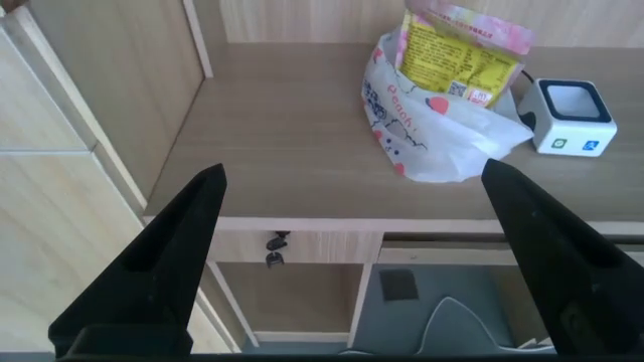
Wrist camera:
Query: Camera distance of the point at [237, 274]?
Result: ~68.0cm
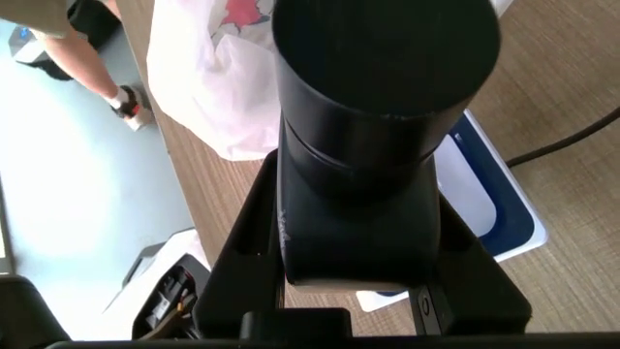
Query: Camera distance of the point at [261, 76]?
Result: ~29.0cm
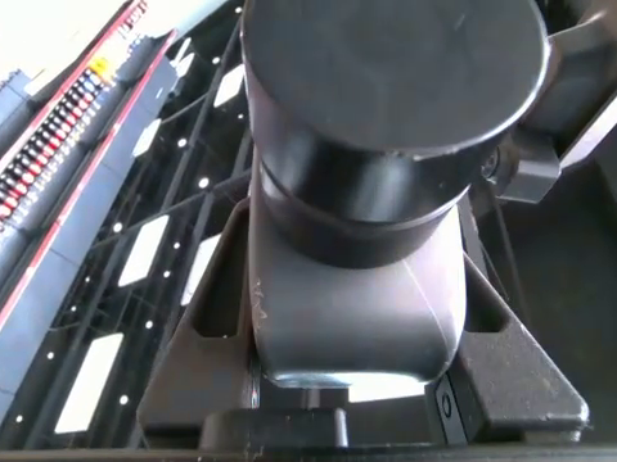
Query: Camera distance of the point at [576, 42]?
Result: ~20.7cm
